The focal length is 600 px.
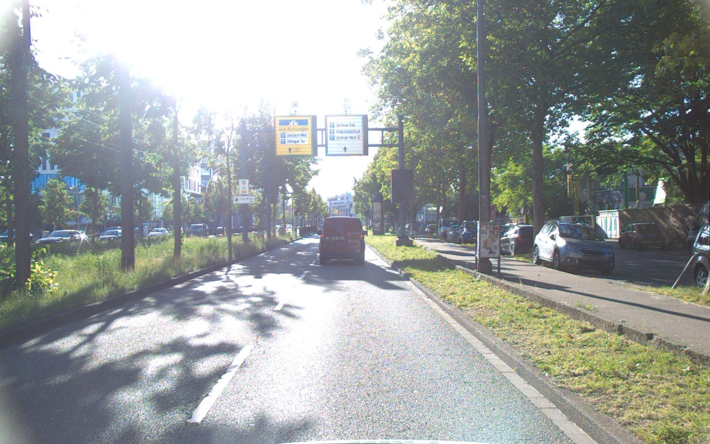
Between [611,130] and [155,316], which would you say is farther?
[611,130]

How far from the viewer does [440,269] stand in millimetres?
18291

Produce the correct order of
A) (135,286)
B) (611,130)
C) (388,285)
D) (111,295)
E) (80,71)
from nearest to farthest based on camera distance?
(111,295) < (135,286) < (388,285) < (80,71) < (611,130)

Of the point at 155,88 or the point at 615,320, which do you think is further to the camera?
the point at 155,88

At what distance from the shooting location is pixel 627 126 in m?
36.0

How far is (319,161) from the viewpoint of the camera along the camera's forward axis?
40729mm

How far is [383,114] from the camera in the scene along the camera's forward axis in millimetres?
45990

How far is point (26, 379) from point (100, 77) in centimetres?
1467

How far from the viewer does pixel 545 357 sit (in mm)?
6495

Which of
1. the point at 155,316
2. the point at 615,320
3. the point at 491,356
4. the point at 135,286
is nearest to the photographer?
the point at 491,356

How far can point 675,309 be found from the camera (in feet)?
30.2

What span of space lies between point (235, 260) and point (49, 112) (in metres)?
13.8

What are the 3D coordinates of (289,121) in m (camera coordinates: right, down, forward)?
(-4.20, -5.46, 35.15)

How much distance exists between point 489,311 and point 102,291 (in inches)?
282

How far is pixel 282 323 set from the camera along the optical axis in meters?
9.34

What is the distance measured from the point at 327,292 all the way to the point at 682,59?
329 inches

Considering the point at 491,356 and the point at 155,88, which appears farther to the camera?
the point at 155,88

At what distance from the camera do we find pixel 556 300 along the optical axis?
10.1 metres

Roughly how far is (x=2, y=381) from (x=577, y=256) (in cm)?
1572

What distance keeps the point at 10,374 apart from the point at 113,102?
1313 cm

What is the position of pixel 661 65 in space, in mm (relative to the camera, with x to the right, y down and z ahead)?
(5254, -2538, 10424)

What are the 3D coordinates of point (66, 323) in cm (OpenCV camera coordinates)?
(-441, 151, 895)

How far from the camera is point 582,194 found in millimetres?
72059
